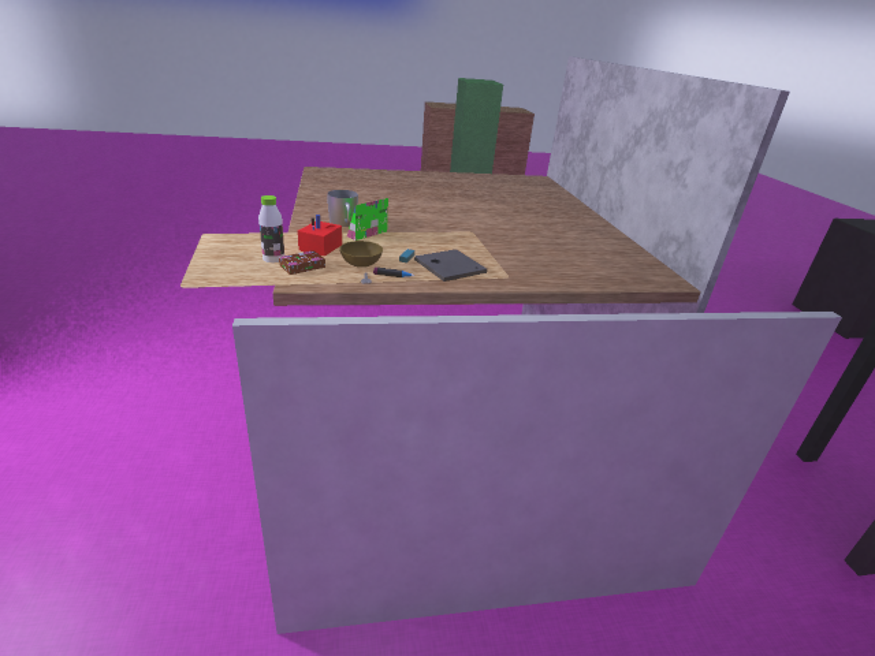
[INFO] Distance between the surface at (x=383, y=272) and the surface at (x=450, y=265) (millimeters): 158
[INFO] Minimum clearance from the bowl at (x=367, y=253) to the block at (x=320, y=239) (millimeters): 43
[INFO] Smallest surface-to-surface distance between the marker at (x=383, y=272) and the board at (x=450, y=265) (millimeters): 51
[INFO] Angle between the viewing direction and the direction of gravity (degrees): 60
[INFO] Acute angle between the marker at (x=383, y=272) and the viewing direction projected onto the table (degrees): 86
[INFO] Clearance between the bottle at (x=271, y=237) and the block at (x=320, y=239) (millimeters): 45
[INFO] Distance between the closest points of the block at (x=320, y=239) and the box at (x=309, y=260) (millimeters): 25
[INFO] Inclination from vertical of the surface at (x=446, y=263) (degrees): 89
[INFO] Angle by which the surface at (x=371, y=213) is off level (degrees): 90
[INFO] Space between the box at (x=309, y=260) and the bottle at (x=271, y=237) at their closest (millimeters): 20
